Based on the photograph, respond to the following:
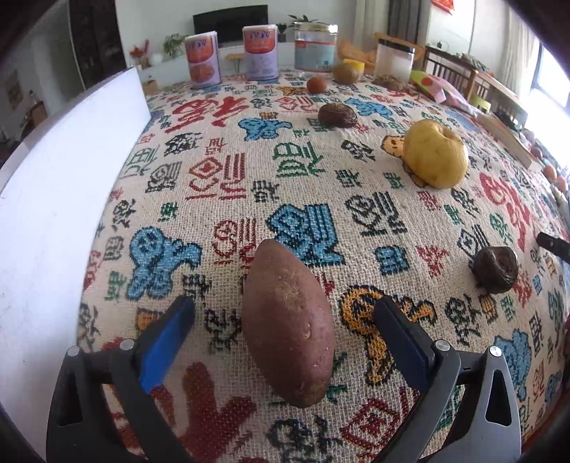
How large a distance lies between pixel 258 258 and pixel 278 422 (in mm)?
82

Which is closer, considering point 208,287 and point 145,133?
point 208,287

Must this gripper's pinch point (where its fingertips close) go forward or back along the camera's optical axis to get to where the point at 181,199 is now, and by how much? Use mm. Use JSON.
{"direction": "forward", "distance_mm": 30}

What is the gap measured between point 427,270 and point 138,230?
208mm

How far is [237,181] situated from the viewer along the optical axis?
17.0 cm

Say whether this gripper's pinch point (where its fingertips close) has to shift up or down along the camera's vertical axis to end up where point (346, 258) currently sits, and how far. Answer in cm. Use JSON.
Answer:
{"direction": "up", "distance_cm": 2.1}

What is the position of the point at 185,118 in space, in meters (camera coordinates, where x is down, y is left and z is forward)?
(-0.165, 0.136, 0.255)

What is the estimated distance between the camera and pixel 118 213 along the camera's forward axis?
0.509 feet

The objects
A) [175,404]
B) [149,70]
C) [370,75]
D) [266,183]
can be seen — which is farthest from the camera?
[149,70]

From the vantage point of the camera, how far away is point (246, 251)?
0.133 meters

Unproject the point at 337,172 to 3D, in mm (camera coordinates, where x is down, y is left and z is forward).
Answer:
(-54, -46, 176)

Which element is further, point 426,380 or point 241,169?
point 241,169

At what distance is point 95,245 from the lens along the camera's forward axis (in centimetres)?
13.6

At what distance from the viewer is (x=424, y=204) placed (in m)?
0.155

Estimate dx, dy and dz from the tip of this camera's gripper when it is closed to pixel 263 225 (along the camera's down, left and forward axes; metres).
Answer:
(-0.042, 0.012, 0.014)

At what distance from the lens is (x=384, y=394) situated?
82mm

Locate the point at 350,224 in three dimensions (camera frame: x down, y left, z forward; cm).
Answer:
(-0.8, -4.6, 14.4)

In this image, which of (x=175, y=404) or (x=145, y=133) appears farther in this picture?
(x=145, y=133)

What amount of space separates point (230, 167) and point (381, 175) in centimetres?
13.2

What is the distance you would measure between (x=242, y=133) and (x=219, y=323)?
19.2 centimetres

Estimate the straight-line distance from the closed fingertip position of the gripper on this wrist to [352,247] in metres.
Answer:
0.052

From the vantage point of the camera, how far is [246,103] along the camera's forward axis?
0.893 feet

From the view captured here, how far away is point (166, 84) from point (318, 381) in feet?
9.843

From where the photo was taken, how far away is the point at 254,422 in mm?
77

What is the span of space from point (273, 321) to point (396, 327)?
53mm

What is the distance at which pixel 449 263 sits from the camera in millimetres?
123

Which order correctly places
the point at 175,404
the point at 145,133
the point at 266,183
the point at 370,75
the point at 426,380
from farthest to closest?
the point at 370,75
the point at 145,133
the point at 266,183
the point at 175,404
the point at 426,380
